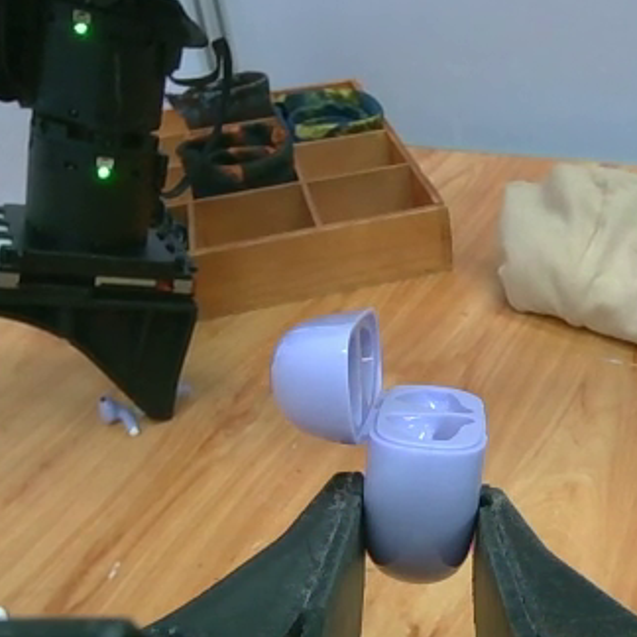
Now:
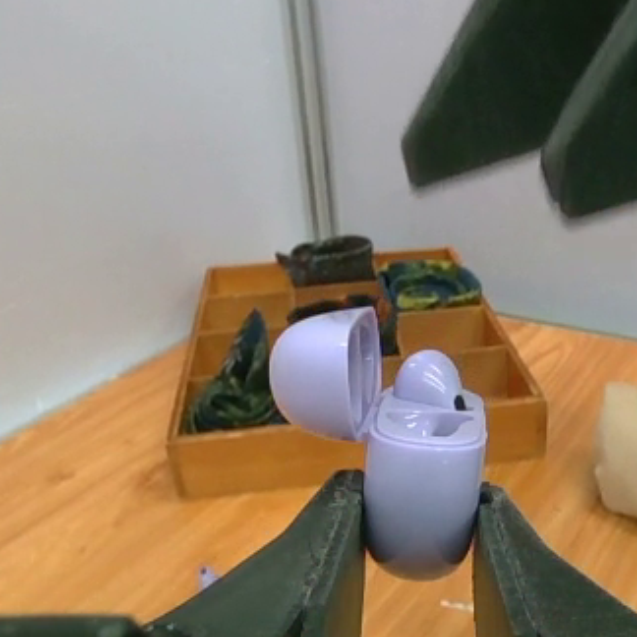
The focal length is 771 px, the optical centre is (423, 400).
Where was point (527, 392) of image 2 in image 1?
[429, 201]
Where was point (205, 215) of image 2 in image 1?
hidden
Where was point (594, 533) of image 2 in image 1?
[501, 331]
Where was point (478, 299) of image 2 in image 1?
[381, 123]
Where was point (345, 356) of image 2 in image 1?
moved
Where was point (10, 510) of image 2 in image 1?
out of view
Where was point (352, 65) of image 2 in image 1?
out of view
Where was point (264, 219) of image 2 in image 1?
hidden
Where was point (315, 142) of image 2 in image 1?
out of view
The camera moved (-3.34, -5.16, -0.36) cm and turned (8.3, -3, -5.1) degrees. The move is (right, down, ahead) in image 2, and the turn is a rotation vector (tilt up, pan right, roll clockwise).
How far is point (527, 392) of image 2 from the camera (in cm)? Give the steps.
Match in image 1: (429, 201)
Lens distortion: small
With the camera's turn undone = (429, 201) rotated by (-8.3, 3, 5.1) degrees = (481, 319)
Shift in y = 319 − 392 = -73 px
Pixels from centre = 319 − 400 = -81 px
Depth = (focal length × move down − pixels from centre × move ahead) / shift = (771 × (-5.16) − (-81) × (-0.36)) / (-73) = (-3978.36 − 29.16) / (-73) = -4007.52 / (-73) = 54.9 cm
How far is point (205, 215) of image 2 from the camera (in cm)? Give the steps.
Match in image 1: hidden, so can't triangulate
Estimated depth ≈ 79.4 cm
